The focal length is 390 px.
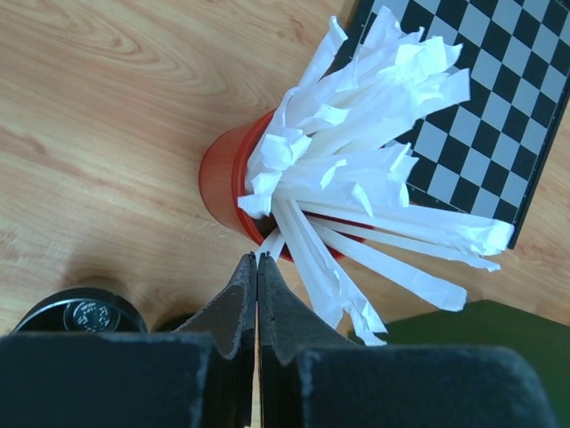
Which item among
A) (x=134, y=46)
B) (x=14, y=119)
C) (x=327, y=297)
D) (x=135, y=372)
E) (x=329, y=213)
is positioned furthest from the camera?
(x=134, y=46)

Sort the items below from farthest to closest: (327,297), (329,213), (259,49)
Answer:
(259,49), (329,213), (327,297)

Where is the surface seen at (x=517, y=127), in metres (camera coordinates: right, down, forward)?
(0.285, -0.106, 0.487)

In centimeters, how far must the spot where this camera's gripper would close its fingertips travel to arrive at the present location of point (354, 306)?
8.1

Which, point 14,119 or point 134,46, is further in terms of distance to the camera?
point 134,46

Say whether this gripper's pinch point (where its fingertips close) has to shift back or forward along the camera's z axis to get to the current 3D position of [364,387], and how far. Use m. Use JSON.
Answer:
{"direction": "back", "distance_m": 0.117}

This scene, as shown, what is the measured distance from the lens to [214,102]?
0.368 metres

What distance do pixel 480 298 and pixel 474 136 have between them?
212mm

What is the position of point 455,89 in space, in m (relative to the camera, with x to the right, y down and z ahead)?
(0.076, -0.055, 0.176)

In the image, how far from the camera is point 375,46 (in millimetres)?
182

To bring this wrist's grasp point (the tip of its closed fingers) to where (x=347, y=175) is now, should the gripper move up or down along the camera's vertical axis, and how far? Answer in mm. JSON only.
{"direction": "up", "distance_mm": 37}

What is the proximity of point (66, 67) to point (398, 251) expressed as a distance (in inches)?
15.38

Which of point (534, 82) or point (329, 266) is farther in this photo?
point (534, 82)

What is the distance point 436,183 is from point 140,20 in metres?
0.351

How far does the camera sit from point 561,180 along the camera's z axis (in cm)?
55.5

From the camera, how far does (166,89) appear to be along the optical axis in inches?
13.79

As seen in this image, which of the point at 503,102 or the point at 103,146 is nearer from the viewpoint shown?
the point at 103,146

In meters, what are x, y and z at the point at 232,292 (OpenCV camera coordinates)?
(-0.014, 0.021, 0.101)

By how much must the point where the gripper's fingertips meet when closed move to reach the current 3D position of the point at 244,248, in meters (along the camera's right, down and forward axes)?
(-0.031, 0.016, 0.244)

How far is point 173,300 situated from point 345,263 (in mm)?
191

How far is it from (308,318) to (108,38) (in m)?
0.340

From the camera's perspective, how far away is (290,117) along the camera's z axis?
0.571 feet

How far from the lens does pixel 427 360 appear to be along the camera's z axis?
0.034 m

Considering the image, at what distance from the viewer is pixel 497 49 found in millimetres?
463

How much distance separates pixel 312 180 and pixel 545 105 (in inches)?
18.58

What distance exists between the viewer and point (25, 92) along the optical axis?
1.011 feet

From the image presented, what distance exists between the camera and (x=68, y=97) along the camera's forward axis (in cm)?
32.1
